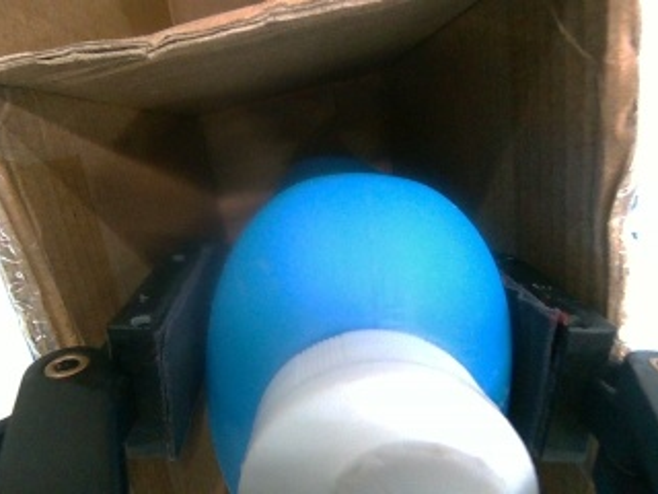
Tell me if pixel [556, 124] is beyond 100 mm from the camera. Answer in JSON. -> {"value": false}
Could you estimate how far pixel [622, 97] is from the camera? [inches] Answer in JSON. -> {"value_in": 2.8}
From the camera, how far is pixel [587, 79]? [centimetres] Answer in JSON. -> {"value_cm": 7.5}
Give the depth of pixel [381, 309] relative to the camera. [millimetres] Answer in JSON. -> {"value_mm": 68}
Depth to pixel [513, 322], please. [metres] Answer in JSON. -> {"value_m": 0.081}
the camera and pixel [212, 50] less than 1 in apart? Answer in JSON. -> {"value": false}
